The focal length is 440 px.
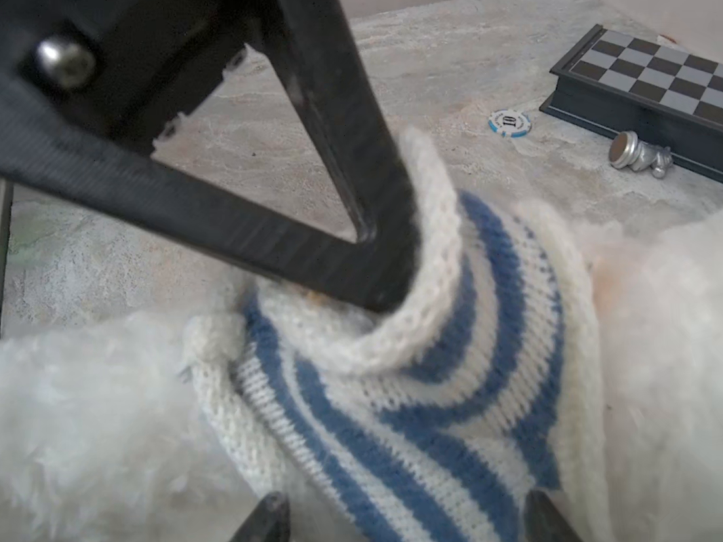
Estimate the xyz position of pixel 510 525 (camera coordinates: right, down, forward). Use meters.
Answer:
(0.030, 0.047, 0.087)

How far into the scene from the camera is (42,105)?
62mm

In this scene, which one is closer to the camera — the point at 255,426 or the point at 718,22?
the point at 255,426

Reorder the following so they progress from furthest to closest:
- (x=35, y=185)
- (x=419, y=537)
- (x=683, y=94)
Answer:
(x=683, y=94) > (x=419, y=537) > (x=35, y=185)

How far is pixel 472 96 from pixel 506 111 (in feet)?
0.143

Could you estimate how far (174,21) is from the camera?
0.074 meters

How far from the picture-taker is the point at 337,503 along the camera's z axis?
0.089m

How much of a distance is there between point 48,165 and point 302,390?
0.175 ft

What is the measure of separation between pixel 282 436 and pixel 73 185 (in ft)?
0.181

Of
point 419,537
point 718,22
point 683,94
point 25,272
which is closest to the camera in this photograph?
point 419,537

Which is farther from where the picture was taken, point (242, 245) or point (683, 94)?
point (683, 94)

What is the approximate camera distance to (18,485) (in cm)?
10.2

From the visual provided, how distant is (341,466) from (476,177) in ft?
1.044

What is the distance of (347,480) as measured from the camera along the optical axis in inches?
3.43

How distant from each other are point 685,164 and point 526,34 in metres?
0.262

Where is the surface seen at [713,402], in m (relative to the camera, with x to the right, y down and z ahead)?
(0.068, 0.024, 0.081)

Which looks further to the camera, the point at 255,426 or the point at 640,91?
the point at 640,91

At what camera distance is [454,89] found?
45.6cm

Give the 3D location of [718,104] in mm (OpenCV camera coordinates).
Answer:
(312, -136, 361)

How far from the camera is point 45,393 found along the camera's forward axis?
10.7 cm

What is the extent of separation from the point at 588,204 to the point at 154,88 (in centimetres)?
34.3

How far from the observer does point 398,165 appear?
81mm

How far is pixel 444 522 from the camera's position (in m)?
0.085
